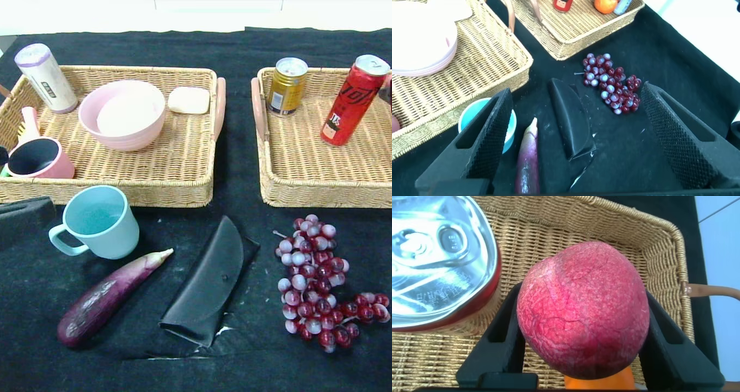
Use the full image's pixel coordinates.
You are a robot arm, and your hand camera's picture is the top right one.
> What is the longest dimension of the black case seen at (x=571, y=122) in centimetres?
16.8 cm
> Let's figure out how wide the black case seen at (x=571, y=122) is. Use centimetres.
6.4 cm
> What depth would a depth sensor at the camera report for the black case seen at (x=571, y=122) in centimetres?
35.4 cm
